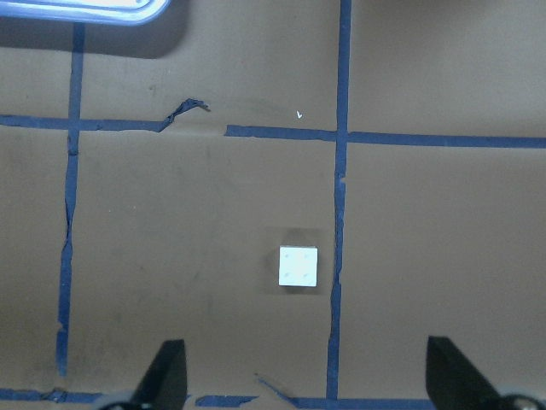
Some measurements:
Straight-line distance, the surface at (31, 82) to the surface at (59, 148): 2.5 inches.
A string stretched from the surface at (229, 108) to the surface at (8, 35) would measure 8.2 inches.
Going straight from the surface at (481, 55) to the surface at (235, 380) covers 14.6 inches.
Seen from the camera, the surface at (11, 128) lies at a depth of 13.8 inches.
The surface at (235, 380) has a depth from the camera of 13.8 inches.
